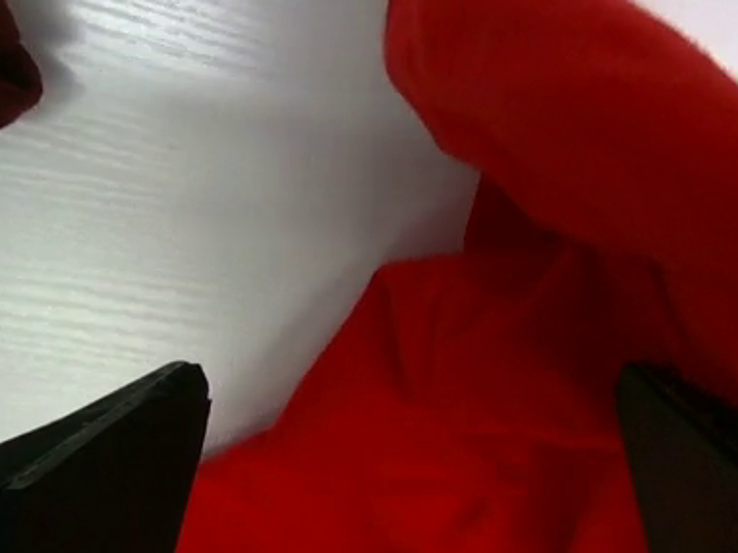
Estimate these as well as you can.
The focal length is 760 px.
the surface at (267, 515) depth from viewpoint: 24.7 centimeters
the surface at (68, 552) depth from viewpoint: 9.8 centimeters
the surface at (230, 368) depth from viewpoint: 23.2 centimeters
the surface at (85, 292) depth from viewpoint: 22.0 centimeters
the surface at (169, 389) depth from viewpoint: 13.2 centimeters
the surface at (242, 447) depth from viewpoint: 24.1 centimeters
